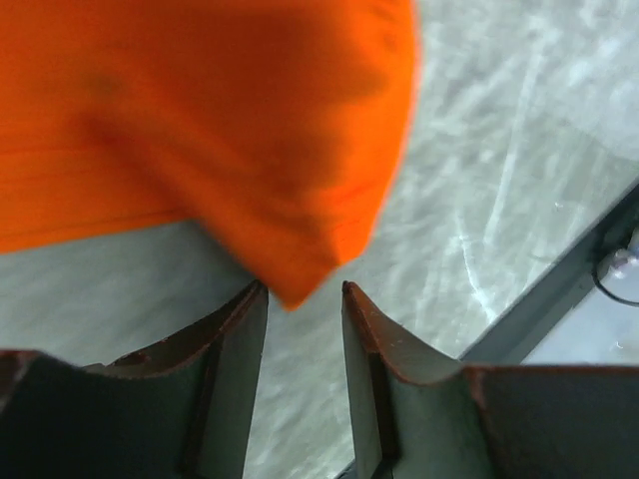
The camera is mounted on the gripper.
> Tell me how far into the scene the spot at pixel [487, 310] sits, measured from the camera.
That's 29.7 cm.
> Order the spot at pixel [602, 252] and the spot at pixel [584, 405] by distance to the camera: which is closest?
The spot at pixel [584, 405] is closer.
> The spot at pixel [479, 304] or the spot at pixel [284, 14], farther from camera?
The spot at pixel [479, 304], by depth.
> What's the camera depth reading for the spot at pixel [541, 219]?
Depth: 27.6 cm.
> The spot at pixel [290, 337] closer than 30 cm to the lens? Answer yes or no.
yes
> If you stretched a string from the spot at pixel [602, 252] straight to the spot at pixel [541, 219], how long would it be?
About 16.8 cm apart.
